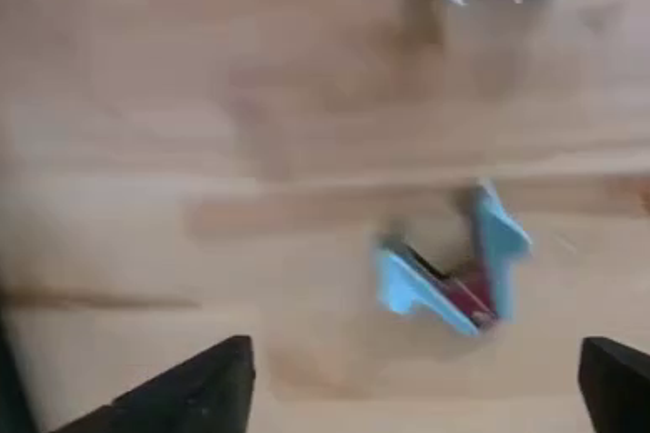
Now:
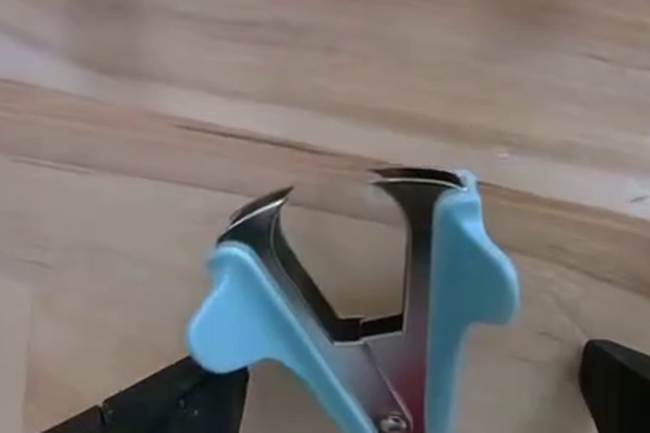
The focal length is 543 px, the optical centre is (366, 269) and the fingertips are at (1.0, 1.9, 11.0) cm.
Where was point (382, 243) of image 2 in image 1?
[448, 226]
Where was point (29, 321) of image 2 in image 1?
[258, 324]
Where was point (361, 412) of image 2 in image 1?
[464, 316]
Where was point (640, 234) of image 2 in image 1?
[581, 183]
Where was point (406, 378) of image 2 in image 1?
[483, 293]
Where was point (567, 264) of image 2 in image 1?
[548, 210]
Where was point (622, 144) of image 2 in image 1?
[561, 139]
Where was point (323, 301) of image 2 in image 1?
[432, 268]
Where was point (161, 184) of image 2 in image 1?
[320, 227]
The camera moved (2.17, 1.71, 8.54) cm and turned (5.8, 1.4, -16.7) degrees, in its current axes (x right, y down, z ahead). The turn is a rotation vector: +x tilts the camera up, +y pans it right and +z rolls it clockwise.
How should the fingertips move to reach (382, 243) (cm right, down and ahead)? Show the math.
Match in image 1: (448, 226)
Lens distortion: small
Without the rotation = (448, 226) rotated by (-5.8, -1.4, 16.7) degrees = (436, 304)
Shift in y = 304 - 243 = 61 px
Pixels from centre = 304 - 269 = 35 px
Depth = (focal length · move down - pixels from centre · move ahead) / shift = (543 · 1.71 - 35 · 8.54) / 61 = (928.53 - 298.9) / 61 = 629.63 / 61 = 10.3 cm
Right of the camera = (x - centre x) · depth / focal length = (382 - 366) · 10.3 / 543 = 0.3 cm
Down from the camera = (y - centre y) · depth / focal length = (243 - 269) · 10.3 / 543 = -0.5 cm
From the fingertips = (right, down, depth) - fingertips = (0.3, -0.5, 10.3) - (1.0, 1.9, 11.0) = (-0.7, -2.4, -0.7) cm
Is that point where the fingertips would close? no
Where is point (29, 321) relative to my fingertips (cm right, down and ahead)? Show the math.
Match in image 1: (258, 324)
Lens distortion: small
Without the rotation = (258, 324) rotated by (-5.8, -1.4, 16.7) degrees = (223, 344)
Shift in x = 223 - 29 = 194 px
Pixels from centre = 223 - 366 = -143 px
Depth = (focal length · move right - pixels from centre · move ahead) / shift = (543 · 2.17 - (-143) · 8.54) / 194 = (1178.31 - (-1221.22)) / 194 = 2399.53 / 194 = 12.4 cm
Right of the camera = (x - centre x) · depth / focal length = (29 - 366) · 12.4 / 543 = -7.7 cm
Down from the camera = (y - centre y) · depth / focal length = (321 - 269) · 12.4 / 543 = 1.2 cm
From the fingertips = (right, down, depth) - fingertips = (-7.7, 1.2, 12.4) - (1.0, 1.9, 11.0) = (-8.7, -0.7, 1.4) cm
Is that point where the fingertips would close? no
